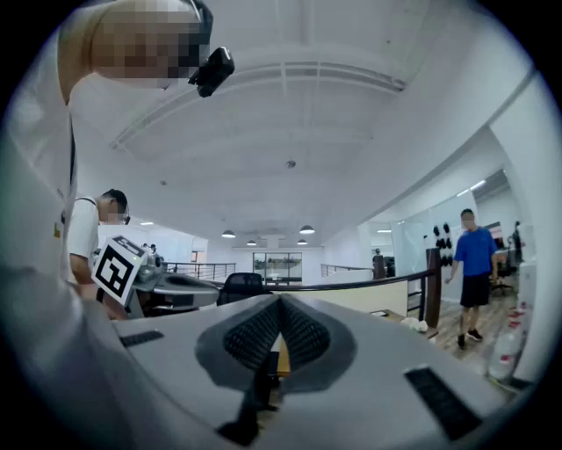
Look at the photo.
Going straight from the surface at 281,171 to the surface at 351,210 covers 2.19 m.
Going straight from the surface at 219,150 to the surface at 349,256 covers 4.79 m.
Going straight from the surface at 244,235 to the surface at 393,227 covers 6.52 m.
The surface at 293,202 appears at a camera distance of 4.67 m.
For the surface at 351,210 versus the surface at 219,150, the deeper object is the surface at 351,210.
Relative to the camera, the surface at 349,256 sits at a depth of 4.09 m.
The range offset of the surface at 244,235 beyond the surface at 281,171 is 3.49 m.
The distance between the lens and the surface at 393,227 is 3.56 m.
